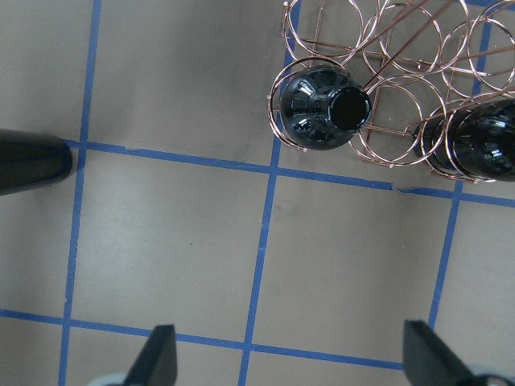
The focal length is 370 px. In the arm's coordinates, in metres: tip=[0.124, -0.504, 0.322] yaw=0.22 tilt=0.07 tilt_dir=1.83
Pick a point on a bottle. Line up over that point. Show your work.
Bottle: at (326, 108)
Spot straight below the gripper: (270, 226)
Gap right in the picture ≈ 0.030 m
Gap up in the picture ≈ 0.104 m
Picture right, in the arm's axes = (cos(yaw), sin(yaw)) = (cos(0.22), sin(0.22)) = (0.976, 0.218)
Picture up, in the arm's axes = (-sin(yaw), cos(yaw)) = (-0.218, 0.976)
Move = gap right * picture right + gap up * picture up = 0.030 * (0.976, 0.218) + 0.104 * (-0.218, 0.976) = (0.007, 0.108) m
Goal = tip + move = (0.124, -0.504) + (0.007, 0.108) = (0.131, -0.396) m
Length of the move = sqrt(0.007^2 + 0.108^2) = 0.108 m
Lined up before the move (within 0.02 m)? 0.108 >= 0.02, so no
